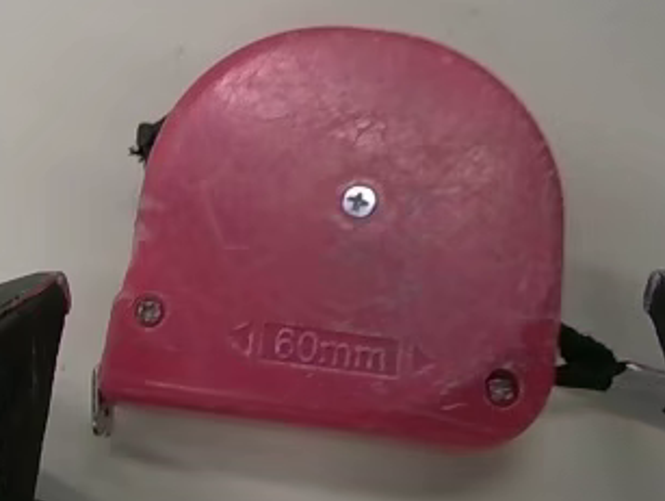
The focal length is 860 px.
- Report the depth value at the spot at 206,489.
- Approx. 0.12 m.
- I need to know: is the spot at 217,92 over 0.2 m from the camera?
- No.
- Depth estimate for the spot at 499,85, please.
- Approx. 0.11 m.
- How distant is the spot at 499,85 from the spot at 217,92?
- Approx. 0.04 m.
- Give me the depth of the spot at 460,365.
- Approx. 0.10 m.
